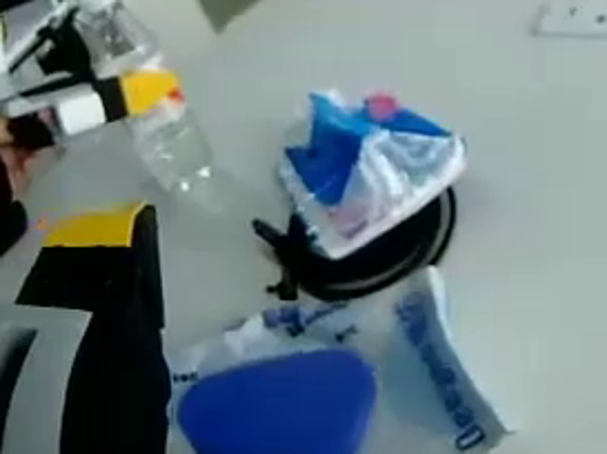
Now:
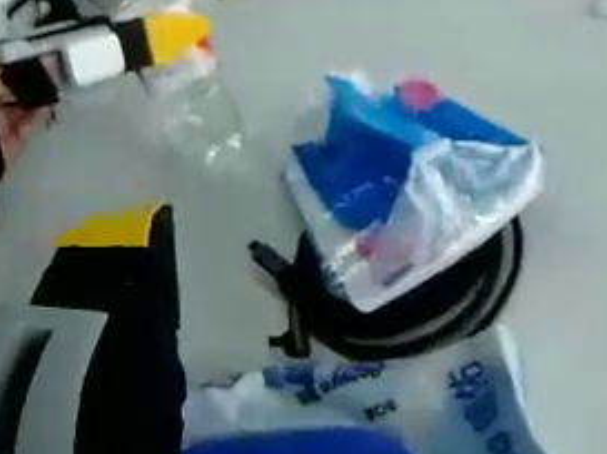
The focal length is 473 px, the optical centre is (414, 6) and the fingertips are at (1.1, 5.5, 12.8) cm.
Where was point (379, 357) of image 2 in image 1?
[348, 297]
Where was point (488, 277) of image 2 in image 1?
[430, 234]
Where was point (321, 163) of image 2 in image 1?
[307, 161]
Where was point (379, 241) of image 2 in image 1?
[341, 206]
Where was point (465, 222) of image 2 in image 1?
[405, 192]
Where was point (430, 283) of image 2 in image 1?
[383, 237]
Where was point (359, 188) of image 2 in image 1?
[335, 175]
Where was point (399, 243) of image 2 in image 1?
[355, 206]
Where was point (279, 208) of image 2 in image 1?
[274, 195]
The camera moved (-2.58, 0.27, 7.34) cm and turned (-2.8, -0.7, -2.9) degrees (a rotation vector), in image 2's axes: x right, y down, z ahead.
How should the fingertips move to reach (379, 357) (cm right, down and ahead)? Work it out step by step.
In image 1: (348, 297)
Lens distortion: too large to triangulate
Depth by eye ≈ 15.0 cm
Right of the camera ≈ -1.4 cm
Down from the camera ≈ 14.0 cm
Offset = (right, down, depth) − fingertips = (-1.4, 14.0, 15.0) − (1.1, 5.5, 12.8) = (-2.5, 8.5, 2.2) cm
Would closing now pinch that exact spot? no
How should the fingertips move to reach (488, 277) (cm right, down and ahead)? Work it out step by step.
In image 1: (430, 234)
Lens distortion: too large to triangulate
Depth by eye ≈ 17.3 cm
Right of the camera ≈ 3.1 cm
Down from the camera ≈ 11.3 cm
Offset = (right, down, depth) − fingertips = (3.1, 11.3, 17.3) − (1.1, 5.5, 12.8) = (2.0, 5.8, 4.5) cm
Would closing now pinch that exact spot? no
